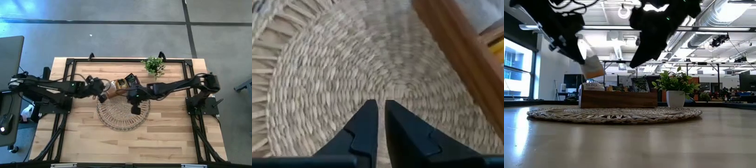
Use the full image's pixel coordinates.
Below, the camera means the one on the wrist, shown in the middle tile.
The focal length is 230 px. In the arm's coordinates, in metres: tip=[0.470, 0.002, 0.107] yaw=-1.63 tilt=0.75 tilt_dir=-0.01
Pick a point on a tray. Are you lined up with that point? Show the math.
Tray: pixel (471, 63)
Spot straight below the gripper: (378, 132)
Offset right in the picture: about 0.080 m
Offset up in the picture: about 0.055 m
Picture right, in the arm's axes = (cos(yaw), sin(yaw)) = (cos(-1.63), sin(-1.63)) = (-0.059, -0.998)
Picture up, in the arm's axes = (-sin(yaw), cos(yaw)) = (0.998, -0.059)
Move = offset right * picture right + offset up * picture up = 0.080 * (-0.059, -0.998) + 0.055 * (0.998, -0.059) = (0.050, -0.083) m
Target = tip + move = (0.470, 0.002) + (0.050, -0.083) = (0.520, -0.081) m
Distance to move = sqrt(0.050^2 + (-0.083)^2) = 0.097 m
Lined up (within 0.02 m)? 0.097 >= 0.02, so no
